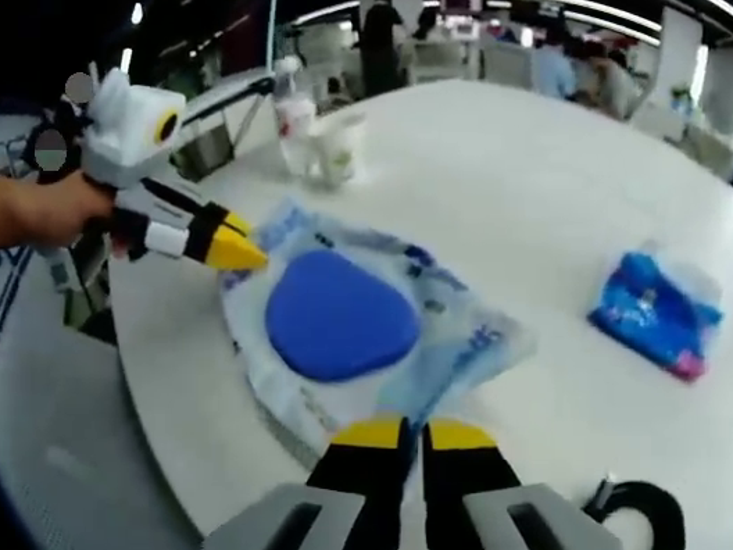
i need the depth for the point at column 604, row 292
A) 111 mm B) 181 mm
B) 181 mm
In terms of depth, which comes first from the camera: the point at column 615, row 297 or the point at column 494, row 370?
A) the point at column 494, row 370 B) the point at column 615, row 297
A) the point at column 494, row 370
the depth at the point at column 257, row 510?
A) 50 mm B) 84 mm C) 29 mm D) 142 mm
A) 50 mm
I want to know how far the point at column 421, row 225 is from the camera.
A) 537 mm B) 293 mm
B) 293 mm
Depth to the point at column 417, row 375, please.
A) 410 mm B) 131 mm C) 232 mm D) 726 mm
B) 131 mm
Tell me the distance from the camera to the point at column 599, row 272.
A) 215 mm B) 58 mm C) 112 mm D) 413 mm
A) 215 mm
